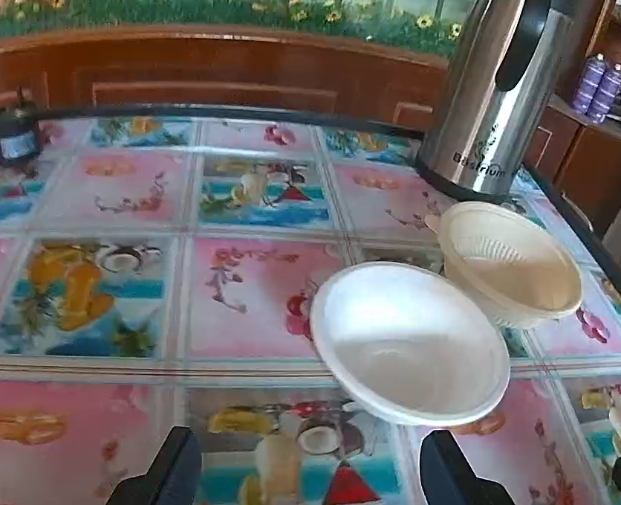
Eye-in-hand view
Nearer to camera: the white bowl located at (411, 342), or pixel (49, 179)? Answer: The white bowl located at (411, 342)
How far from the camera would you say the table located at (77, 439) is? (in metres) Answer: Roughly 0.226 m
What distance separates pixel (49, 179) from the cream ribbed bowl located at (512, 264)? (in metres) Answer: Roughly 0.486 m
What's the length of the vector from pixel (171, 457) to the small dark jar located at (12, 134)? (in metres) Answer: Roughly 0.477 m
